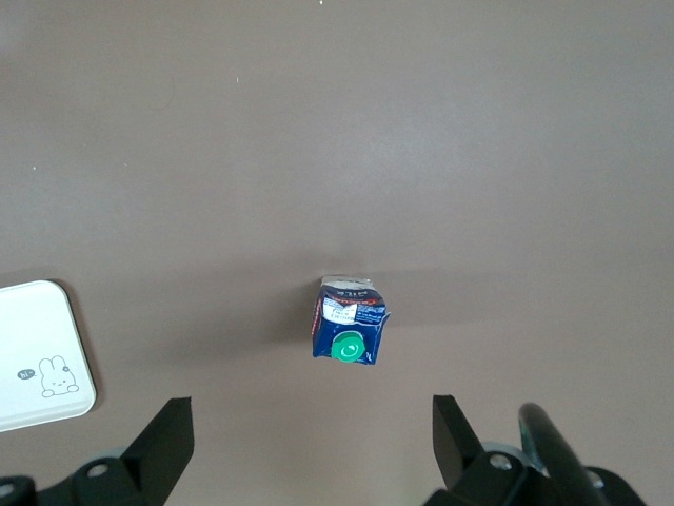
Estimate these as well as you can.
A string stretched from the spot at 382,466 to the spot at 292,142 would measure 53.0 cm.
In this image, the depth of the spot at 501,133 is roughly 58.5 cm.
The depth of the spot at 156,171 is 59.5 cm.
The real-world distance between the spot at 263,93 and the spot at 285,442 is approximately 53.8 cm.
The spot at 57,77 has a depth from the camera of 57.5 cm.
